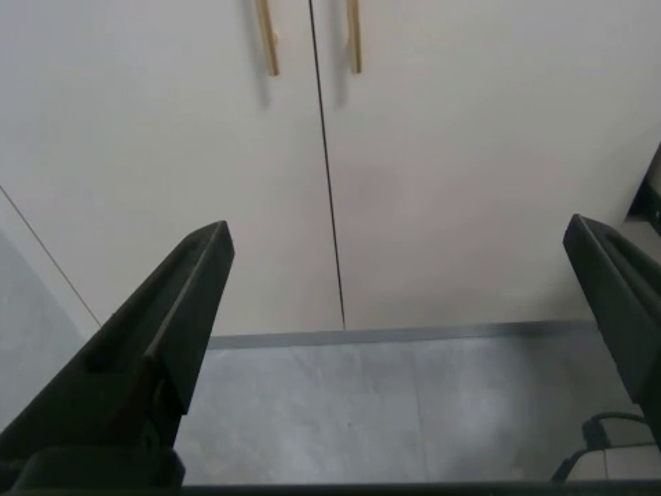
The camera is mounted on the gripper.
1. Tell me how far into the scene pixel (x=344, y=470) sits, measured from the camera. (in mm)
Depth: 744 mm.
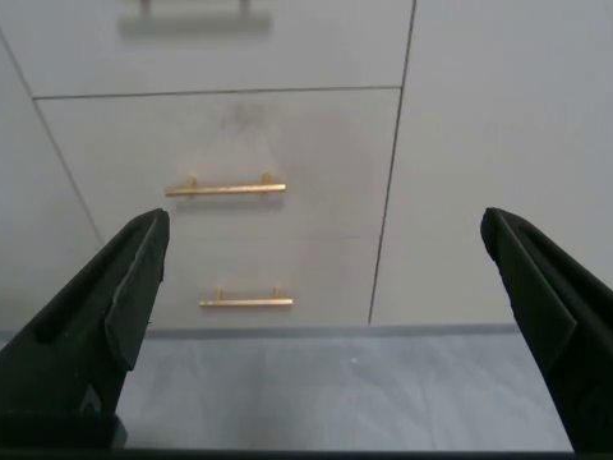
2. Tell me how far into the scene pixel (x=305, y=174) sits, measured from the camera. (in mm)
Depth: 546 mm.
